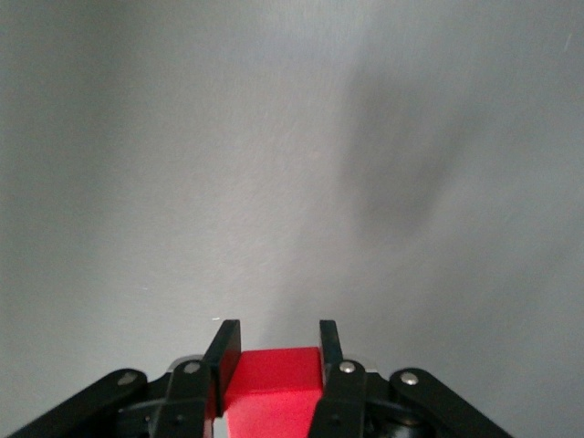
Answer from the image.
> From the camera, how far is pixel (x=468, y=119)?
21.1 cm
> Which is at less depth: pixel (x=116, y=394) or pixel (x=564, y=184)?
Pixel (x=116, y=394)
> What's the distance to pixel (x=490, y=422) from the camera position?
8.9 cm
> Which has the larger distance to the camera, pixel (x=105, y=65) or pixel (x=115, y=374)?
Pixel (x=105, y=65)
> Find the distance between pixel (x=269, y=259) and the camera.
26.1 cm
